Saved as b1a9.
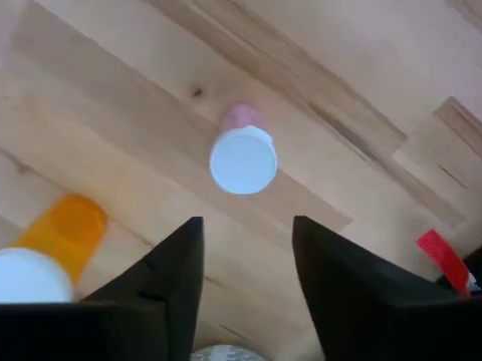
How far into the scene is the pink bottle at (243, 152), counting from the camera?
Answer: ~12.5cm.
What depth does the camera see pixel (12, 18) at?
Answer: ~16.7cm.
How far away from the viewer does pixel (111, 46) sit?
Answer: ~17.2cm.
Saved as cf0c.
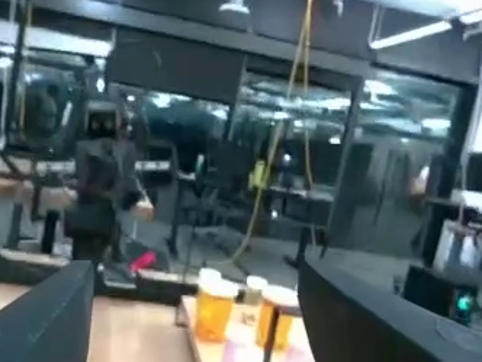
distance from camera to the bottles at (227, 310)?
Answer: ~54.8cm.
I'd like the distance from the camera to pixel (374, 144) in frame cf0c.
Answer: ~470.6cm.
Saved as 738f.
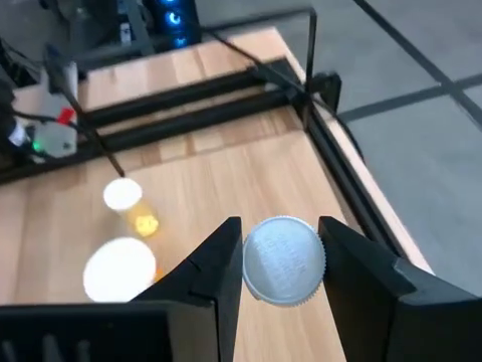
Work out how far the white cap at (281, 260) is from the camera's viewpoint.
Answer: ~9.9cm.
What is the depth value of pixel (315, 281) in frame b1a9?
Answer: ~9.3cm.
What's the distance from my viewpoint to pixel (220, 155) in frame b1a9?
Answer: ~12.5cm.
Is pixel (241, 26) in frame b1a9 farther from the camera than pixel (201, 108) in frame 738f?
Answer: No.
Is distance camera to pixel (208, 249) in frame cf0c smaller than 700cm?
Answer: Yes.
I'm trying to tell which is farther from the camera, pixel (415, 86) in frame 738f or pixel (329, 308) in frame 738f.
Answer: Pixel (415, 86) in frame 738f.
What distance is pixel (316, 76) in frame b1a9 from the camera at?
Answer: ~17.5cm.
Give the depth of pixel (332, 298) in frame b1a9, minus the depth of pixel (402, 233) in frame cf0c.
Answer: -468.9cm.
